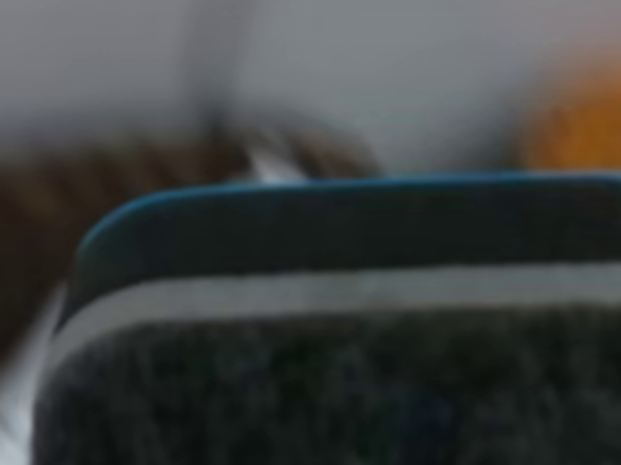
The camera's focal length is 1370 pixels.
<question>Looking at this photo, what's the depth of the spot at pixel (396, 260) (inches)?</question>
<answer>3.5</answer>
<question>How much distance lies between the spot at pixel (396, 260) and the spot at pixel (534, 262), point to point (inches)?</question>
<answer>0.4</answer>
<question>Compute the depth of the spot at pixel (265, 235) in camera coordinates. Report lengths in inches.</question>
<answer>3.7</answer>
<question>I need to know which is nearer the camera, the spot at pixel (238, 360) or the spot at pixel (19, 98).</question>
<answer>spot at pixel (238, 360)</answer>
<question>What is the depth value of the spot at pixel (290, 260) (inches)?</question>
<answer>3.5</answer>
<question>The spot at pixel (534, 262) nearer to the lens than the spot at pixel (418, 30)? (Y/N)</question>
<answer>Y.</answer>
